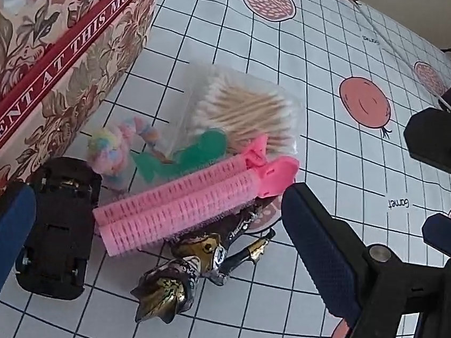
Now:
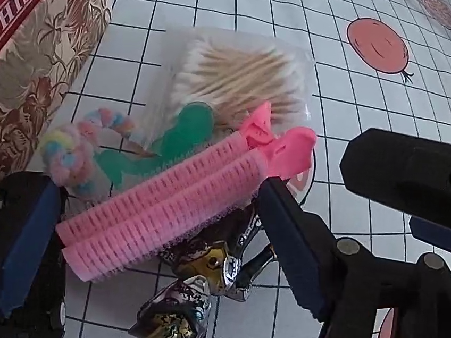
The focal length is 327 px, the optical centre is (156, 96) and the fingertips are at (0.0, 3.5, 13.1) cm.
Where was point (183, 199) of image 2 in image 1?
[194, 199]
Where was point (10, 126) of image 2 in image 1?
[65, 119]
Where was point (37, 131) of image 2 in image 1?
[78, 127]
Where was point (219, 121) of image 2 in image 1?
[228, 145]
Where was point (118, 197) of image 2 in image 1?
[146, 193]
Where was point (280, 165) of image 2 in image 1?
[268, 183]
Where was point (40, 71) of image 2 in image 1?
[94, 80]
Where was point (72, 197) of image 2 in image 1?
[102, 185]
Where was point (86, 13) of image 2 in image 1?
[132, 38]
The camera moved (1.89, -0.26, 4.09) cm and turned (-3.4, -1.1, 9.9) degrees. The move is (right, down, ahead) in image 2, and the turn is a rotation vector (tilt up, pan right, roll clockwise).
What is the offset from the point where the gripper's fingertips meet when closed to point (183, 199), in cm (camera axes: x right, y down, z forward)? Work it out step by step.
In image 1: (194, 199)
Lens distortion: small
Without the rotation = (194, 199) rotated by (3.4, 1.1, -9.9) degrees = (215, 170)
Disparity in x = 215 - 183 = 32 px
Pixels from centre = 215 - 156 = 59 px
Depth = (focal length × move right - pixels from centre × move ahead) / disparity = (327 × 1.89 - 59 × 4.09) / 32 = (618.03 - 241.31) / 32 = 376.72 / 32 = 11.8 cm
Right of the camera ≈ 1.0 cm
Down from the camera ≈ 3.9 cm
Offset = (right, down, depth) - fingertips = (1.0, 3.9, 11.8) - (0.0, 3.5, 13.1) = (1.0, 0.4, -1.3) cm
Would the fingertips close on that exact spot? yes
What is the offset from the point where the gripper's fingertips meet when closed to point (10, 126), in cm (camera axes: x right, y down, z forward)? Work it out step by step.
In image 1: (65, 119)
Lens distortion: too large to triangulate
Depth ≈ 12.8 cm
Right of the camera ≈ -6.2 cm
Down from the camera ≈ 1.3 cm
Offset = (right, down, depth) - fingertips = (-6.2, 1.3, 12.8) - (0.0, 3.5, 13.1) = (-6.2, -2.2, -0.3) cm
Would the fingertips close on that exact spot? no
